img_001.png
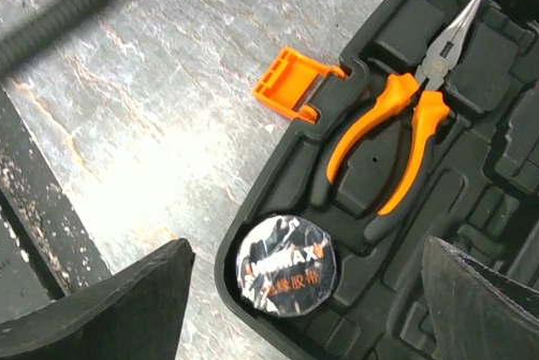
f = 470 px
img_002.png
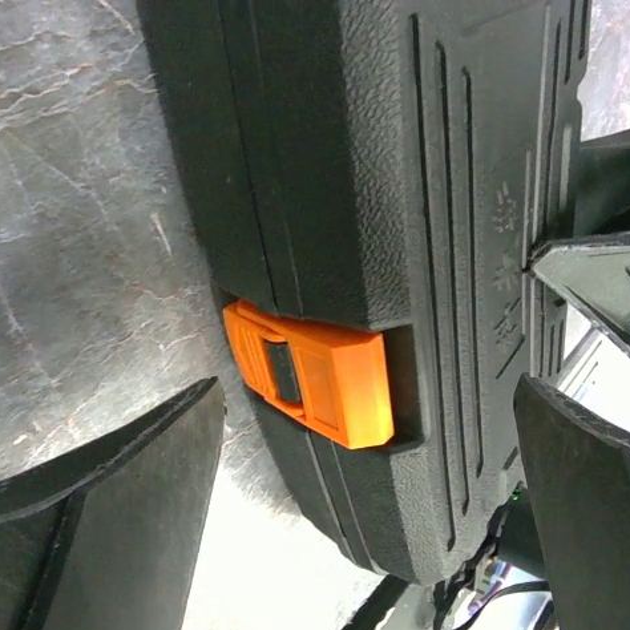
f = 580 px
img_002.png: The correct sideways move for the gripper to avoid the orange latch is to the right.
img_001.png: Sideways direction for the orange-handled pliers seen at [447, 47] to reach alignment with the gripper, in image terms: left.
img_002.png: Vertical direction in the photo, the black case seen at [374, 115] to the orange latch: down.
